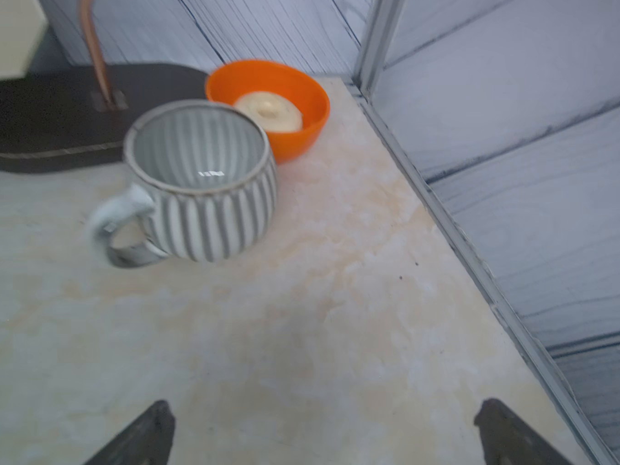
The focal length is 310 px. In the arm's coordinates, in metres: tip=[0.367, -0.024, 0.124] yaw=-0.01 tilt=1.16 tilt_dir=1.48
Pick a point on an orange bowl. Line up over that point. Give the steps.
Orange bowl: at (244, 77)
Going straight down, the gripper lands at: (291, 449)
Offset right in the picture ≈ -0.082 m
Offset up in the picture ≈ 0.296 m
Picture right, in the arm's axes = (cos(yaw), sin(yaw)) = (cos(-0.01), sin(-0.01)) = (1.000, -0.010)
Picture up, in the arm's axes = (-sin(yaw), cos(yaw)) = (0.010, 1.000)
Move = offset right · picture right + offset up · picture up = -0.082 · (1.000, -0.010) + 0.296 · (0.010, 1.000) = (-0.079, 0.297) m
Target = tip + move = (0.367, -0.024) + (-0.079, 0.297) = (0.288, 0.273) m
Length of the move = √((-0.079)² + 0.297²) = 0.307 m
Already lined up (within 0.02 m)? 0.307 ≥ 0.02, so no
